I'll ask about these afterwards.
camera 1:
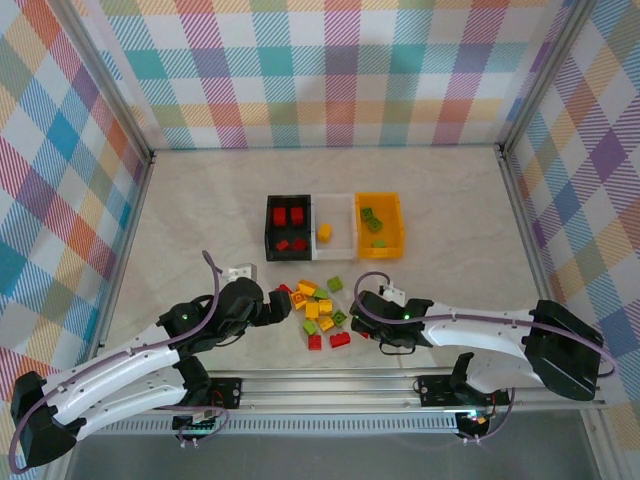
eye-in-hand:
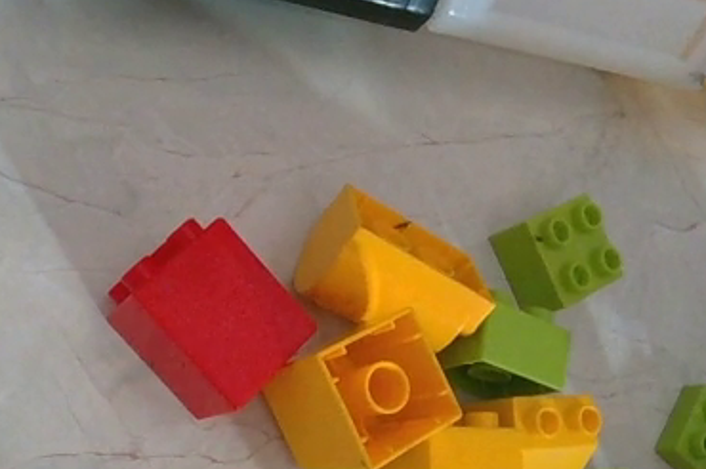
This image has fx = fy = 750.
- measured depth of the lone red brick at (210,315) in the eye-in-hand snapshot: 0.182 m.
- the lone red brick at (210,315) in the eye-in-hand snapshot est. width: 0.043 m.
